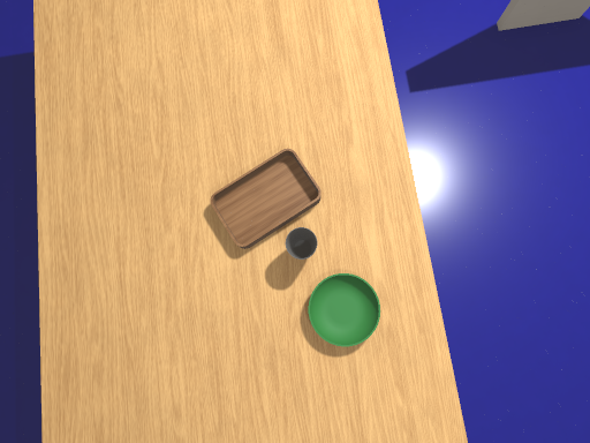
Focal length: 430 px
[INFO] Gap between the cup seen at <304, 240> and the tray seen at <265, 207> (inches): 1.3 inches
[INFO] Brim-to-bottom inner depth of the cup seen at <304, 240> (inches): 2.9 inches
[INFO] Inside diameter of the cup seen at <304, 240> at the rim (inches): 2.1 inches
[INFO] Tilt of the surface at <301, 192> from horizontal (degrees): 0°
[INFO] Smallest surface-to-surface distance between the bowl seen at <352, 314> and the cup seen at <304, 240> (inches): 1.9 inches
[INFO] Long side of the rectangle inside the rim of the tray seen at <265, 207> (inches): 7.1 inches
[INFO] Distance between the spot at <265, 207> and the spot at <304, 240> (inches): 3.9 inches
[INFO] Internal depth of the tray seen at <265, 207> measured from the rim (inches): 1.1 inches
